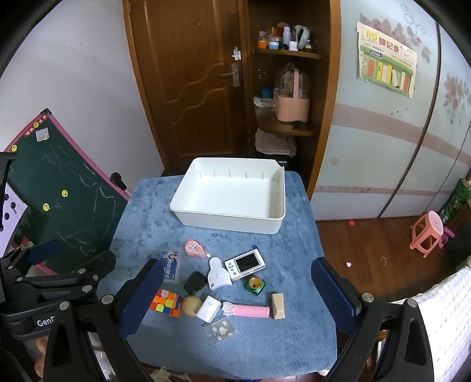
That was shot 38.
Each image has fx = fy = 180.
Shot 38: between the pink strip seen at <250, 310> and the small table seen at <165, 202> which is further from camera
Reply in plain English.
The small table is farther.
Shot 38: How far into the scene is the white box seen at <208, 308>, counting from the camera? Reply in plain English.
I'd say 32.5 cm.
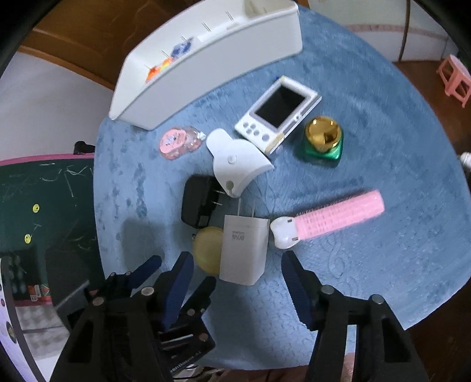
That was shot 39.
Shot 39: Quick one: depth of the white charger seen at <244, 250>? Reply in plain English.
Depth: 13.2 cm.
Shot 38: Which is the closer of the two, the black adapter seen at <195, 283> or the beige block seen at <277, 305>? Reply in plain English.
That would be the beige block.
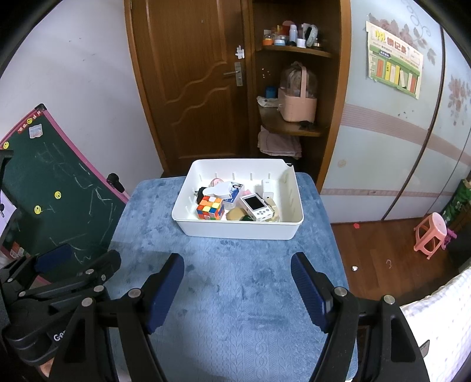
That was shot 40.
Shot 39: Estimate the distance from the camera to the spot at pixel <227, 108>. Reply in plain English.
That's 20.9 cm.
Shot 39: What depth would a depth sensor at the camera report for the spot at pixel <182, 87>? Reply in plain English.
The camera is 19.8 cm from the spot at pixel <182, 87>.
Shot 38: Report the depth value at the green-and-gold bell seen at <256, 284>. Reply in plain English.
The camera is 35.9 cm from the green-and-gold bell seen at <256, 284>.
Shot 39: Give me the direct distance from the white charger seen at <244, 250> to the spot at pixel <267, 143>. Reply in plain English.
Roughly 9.9 cm.
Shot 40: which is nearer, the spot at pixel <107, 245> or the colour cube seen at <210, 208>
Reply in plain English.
The colour cube seen at <210, 208>.
